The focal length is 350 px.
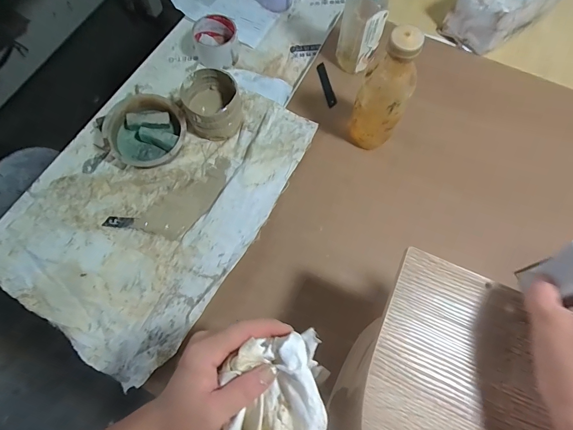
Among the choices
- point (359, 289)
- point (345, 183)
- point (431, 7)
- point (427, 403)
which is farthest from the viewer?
point (431, 7)

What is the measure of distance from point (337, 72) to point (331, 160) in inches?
7.39

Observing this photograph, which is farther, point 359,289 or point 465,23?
point 465,23

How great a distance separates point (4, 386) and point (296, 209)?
1487 mm

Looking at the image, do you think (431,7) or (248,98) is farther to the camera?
(431,7)

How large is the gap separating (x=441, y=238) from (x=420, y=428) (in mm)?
306

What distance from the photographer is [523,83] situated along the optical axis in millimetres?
639

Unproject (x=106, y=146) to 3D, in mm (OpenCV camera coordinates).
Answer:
(-288, -109, 553)

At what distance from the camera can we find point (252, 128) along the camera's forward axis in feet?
1.98

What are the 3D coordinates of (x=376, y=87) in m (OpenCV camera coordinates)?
(0.120, -0.168, 0.458)

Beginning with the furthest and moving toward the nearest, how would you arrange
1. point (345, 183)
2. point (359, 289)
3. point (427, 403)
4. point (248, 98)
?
point (248, 98) > point (345, 183) > point (359, 289) > point (427, 403)

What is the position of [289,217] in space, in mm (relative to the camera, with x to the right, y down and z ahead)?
(4, 4, 525)

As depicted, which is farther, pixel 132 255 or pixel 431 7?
pixel 431 7

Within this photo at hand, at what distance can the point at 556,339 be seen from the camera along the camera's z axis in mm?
242

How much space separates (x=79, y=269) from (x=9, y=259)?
0.384 ft

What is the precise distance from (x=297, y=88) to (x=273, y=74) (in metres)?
0.07

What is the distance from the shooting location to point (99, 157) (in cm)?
57.7

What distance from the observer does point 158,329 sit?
0.47 metres

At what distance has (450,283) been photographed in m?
0.32

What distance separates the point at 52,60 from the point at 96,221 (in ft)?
3.59

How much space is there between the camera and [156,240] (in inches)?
20.97

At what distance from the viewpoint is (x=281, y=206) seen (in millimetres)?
535

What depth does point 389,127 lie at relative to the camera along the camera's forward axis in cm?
52.0
